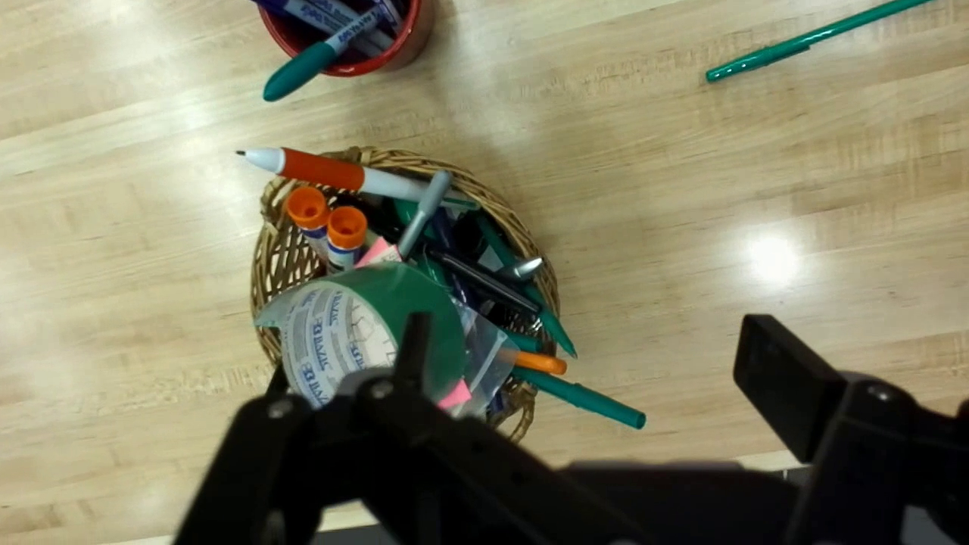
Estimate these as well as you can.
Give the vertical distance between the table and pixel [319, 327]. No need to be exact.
Around 134 mm.

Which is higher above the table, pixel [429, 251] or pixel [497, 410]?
Pixel [497, 410].

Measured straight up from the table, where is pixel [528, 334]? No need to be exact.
Around 129 mm.

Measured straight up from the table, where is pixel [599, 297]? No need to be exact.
Around 0 mm.

